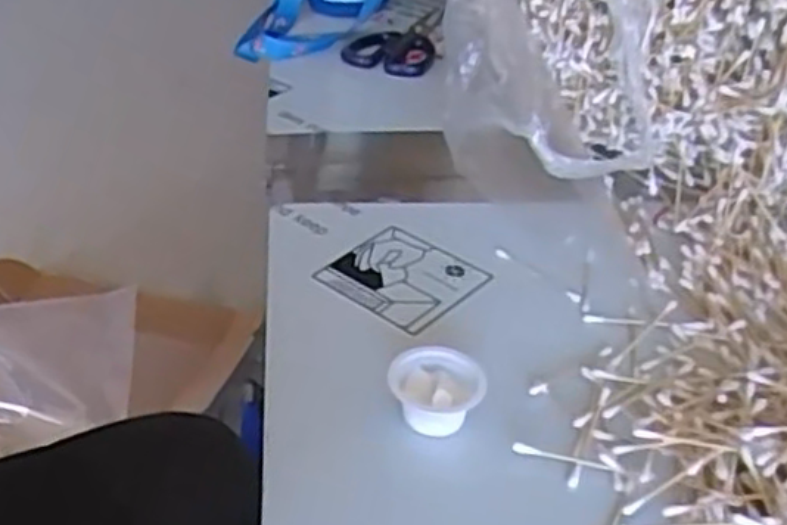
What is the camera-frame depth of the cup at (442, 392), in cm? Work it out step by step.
Opposite edges: (386, 382), (487, 382)
Actual span across the line of sight ~ 5.9 cm
Span in pixels = 487 - 386 = 101 px
Focal length ~ 930 px
Distance = focal length * actual span / span in pixels = 930 * 5.9 / 101 = 54.3 cm
